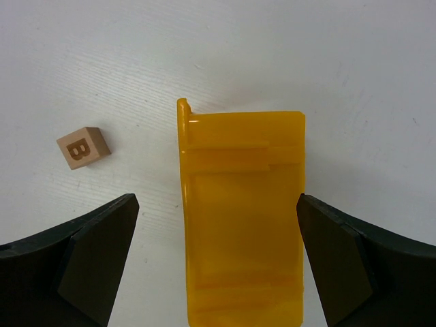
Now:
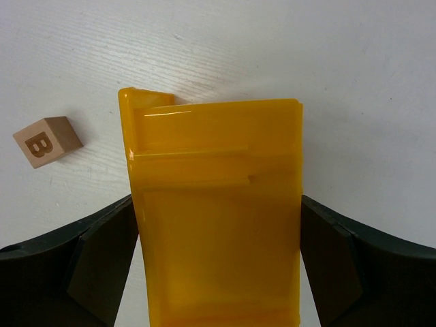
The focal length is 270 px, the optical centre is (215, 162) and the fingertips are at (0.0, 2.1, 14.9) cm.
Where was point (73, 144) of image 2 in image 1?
[104, 151]
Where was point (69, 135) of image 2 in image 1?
[101, 143]
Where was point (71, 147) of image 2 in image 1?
[102, 153]
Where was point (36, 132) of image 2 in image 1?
[77, 138]
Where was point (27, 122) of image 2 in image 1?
[68, 131]
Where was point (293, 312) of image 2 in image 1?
[299, 280]
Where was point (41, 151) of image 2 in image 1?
[79, 155]
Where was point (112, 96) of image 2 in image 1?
[140, 112]
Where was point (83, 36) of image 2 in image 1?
[120, 63]
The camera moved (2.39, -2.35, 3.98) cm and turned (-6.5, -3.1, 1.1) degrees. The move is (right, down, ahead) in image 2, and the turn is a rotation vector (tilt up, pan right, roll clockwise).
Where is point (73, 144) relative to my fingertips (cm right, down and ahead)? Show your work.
Match in image 1: (104, 151)
Lens distortion: small
Without the rotation = (104, 151) rotated by (6.5, 3.1, -1.1) degrees = (119, 123)
Shift in x = 119 - 73 = 46 px
Pixels from centre = 119 - 215 = -96 px
Depth = (focal length * move right - pixels from centre * move ahead) / shift = (270 * 2.39 - (-96) * 3.98) / 46 = (645.3 - (-382.08)) / 46 = 1027.38 / 46 = 22.3 cm
Right of the camera: about -11.9 cm
Down from the camera: about -1.5 cm
Offset = (right, down, depth) - fingertips = (-11.9, -1.5, 22.3) - (0.0, 2.1, 14.9) = (-11.9, -3.6, 7.4) cm
Is that point where the fingertips would close? no
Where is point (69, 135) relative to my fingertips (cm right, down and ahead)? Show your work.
Match in image 1: (101, 143)
Lens distortion: small
Without the rotation = (101, 143) rotated by (6.5, 3.1, -1.1) degrees = (116, 115)
Shift in x = 116 - 69 = 47 px
Pixels from centre = 116 - 215 = -99 px
Depth = (focal length * move right - pixels from centre * move ahead) / shift = (270 * 2.39 - (-99) * 3.98) / 47 = (645.3 - (-394.02)) / 47 = 1039.32 / 47 = 22.1 cm
Right of the camera = (x - centre x) * depth / focal length = (69 - 215) * 22.1 / 270 = -12.0 cm
Down from the camera = (y - centre y) * depth / focal length = (135 - 162) * 22.1 / 270 = -2.2 cm
Offset = (right, down, depth) - fingertips = (-12.0, -2.2, 22.1) - (0.0, 2.1, 14.9) = (-12.0, -4.3, 7.2) cm
Is that point where the fingertips would close? no
